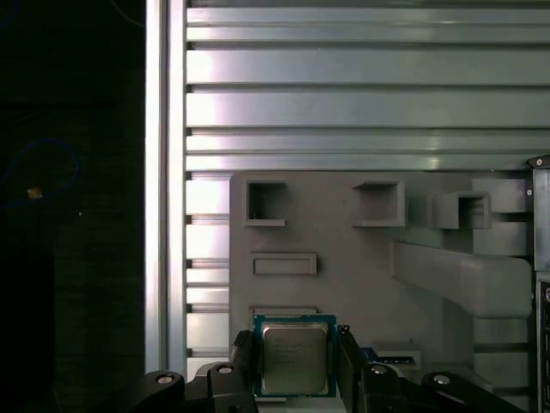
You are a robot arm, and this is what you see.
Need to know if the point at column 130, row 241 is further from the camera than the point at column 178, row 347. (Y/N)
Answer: Y
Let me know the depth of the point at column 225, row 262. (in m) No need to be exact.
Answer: Looks like 0.31 meters.
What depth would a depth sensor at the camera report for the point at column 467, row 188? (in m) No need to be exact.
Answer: It's about 0.31 meters away.
